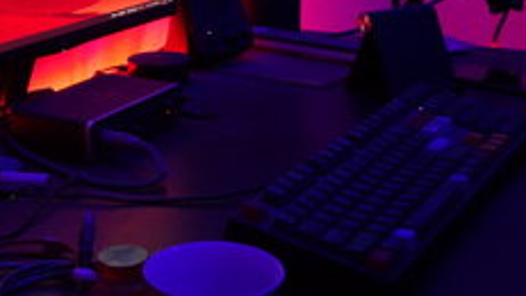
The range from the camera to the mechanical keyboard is one hundred twenty centimetres.
